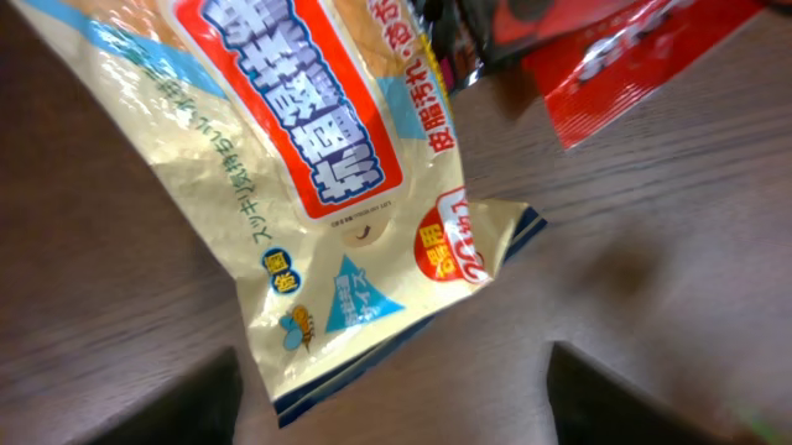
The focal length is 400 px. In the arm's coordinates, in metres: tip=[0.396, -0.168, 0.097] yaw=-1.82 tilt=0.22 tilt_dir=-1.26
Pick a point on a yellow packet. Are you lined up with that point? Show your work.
Yellow packet: at (292, 137)
Where the gripper would land: (366, 267)
Offset right in the image ≈ -0.025 m
Offset up in the image ≈ 0.044 m
Image right, in the arm's axes = (cos(yaw), sin(yaw)) = (cos(-1.82), sin(-1.82)) = (-0.247, -0.969)
Image up, in the arm's axes = (-sin(yaw), cos(yaw)) = (0.969, -0.247)
Move = offset right × image right + offset up × image up = -0.025 × (-0.247, -0.969) + 0.044 × (0.969, -0.247) = (0.049, 0.013) m
New position = tip + move = (0.396, -0.168) + (0.049, 0.013) = (0.445, -0.155) m
Distance to move = √(0.049² + 0.013²) = 0.051 m
Lined up (within 0.02 m)? 0.051 ≥ 0.02, so no
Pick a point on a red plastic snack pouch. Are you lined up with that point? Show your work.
Red plastic snack pouch: at (600, 68)
Where the gripper would land: (366, 267)
Offset right in the image ≈ 0.105 m
Offset up in the image ≈ 0.071 m
Image right, in the arm's axes = (cos(yaw), sin(yaw)) = (cos(-1.82), sin(-1.82)) = (-0.247, -0.969)
Image up, in the arm's axes = (-sin(yaw), cos(yaw)) = (0.969, -0.247)
Move = offset right × image right + offset up × image up = 0.105 × (-0.247, -0.969) + 0.071 × (0.969, -0.247) = (0.043, -0.119) m
New position = tip + move = (0.396, -0.168) + (0.043, -0.119) = (0.439, -0.287) m
Distance to move = √(0.043² + (-0.119)²) = 0.127 m
Lined up (within 0.02 m)? 0.127 ≥ 0.02, so no
